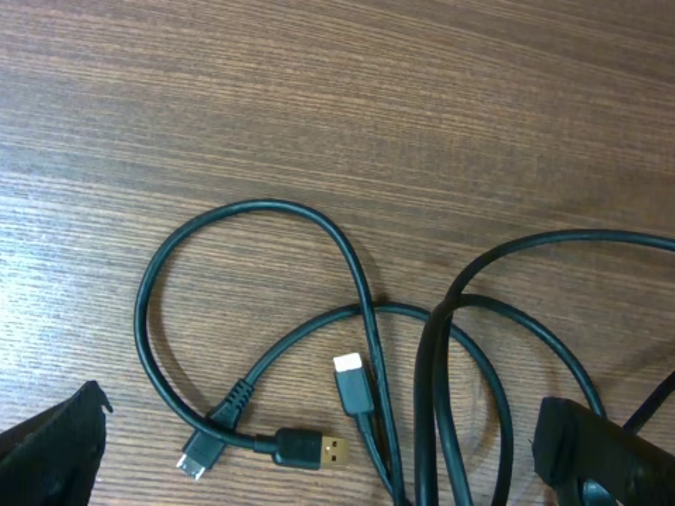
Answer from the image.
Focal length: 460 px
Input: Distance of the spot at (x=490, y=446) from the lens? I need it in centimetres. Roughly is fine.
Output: ~21 cm
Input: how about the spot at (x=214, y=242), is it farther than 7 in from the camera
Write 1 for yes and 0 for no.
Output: 1
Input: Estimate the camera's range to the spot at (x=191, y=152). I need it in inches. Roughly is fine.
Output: ~9 in
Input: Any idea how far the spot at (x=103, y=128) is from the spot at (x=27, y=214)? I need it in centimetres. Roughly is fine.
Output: ~6 cm
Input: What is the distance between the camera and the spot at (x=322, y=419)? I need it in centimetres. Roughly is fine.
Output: ~21 cm
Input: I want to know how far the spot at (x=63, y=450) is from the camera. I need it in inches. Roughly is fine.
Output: ~3 in
